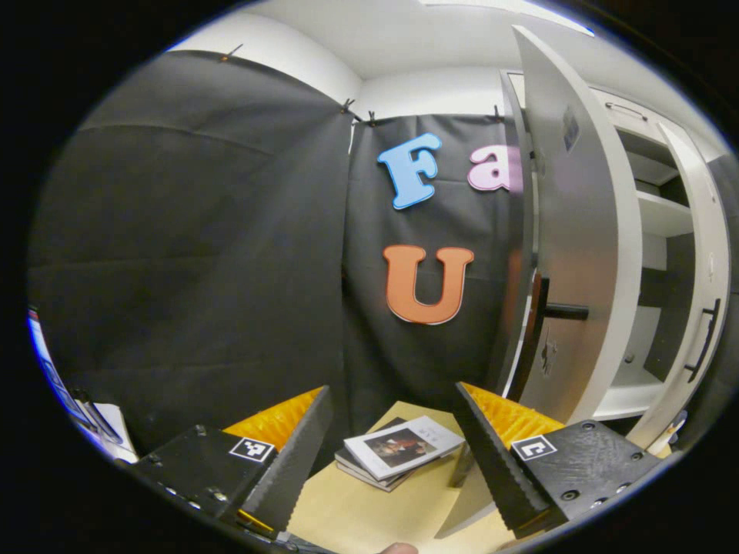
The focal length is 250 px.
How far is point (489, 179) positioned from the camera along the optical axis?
694mm

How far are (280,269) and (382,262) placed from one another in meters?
0.354

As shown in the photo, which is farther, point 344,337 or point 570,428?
point 344,337

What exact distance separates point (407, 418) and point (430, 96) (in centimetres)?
147.4

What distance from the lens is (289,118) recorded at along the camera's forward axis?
23.96 inches

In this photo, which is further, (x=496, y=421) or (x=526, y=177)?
(x=526, y=177)

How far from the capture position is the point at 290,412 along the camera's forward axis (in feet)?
0.345

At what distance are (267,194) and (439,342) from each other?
0.757 metres

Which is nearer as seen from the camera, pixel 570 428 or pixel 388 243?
pixel 570 428

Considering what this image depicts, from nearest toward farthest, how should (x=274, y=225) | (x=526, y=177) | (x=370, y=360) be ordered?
(x=526, y=177)
(x=274, y=225)
(x=370, y=360)

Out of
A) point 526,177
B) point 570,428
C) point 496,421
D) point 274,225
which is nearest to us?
point 570,428

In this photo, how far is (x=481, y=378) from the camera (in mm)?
725

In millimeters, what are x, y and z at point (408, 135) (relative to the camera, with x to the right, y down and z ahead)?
(135, -632, 812)

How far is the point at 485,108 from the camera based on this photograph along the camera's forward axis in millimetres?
685

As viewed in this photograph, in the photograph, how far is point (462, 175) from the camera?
73.4 centimetres

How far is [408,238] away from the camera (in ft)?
2.696

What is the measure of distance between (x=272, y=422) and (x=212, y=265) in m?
0.583

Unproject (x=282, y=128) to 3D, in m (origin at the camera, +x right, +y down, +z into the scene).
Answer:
(-0.287, -0.521, 0.599)

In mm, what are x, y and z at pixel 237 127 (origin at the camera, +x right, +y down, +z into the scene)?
(-381, -465, 485)

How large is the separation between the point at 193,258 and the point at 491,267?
0.851 metres

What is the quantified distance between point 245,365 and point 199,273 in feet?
1.055

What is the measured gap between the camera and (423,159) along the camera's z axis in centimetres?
78.3

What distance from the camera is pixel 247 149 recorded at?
538 millimetres
